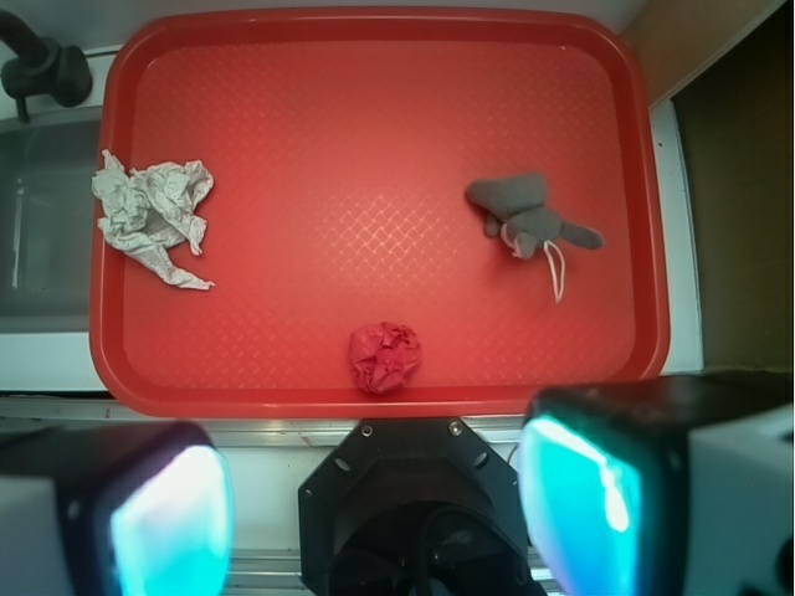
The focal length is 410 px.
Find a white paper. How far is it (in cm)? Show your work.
Pixel: (150, 204)
Opposite edges: (98, 220), (204, 220)
Size in the image = 204 − 98 = 106 px
Actual size ≈ 6.6 cm
Depth = focal length × actual size / size in the image = 410 × 6.6 / 106 = 25.5 cm
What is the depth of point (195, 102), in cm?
30.0
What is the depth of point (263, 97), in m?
0.30
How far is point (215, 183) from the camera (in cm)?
29.4
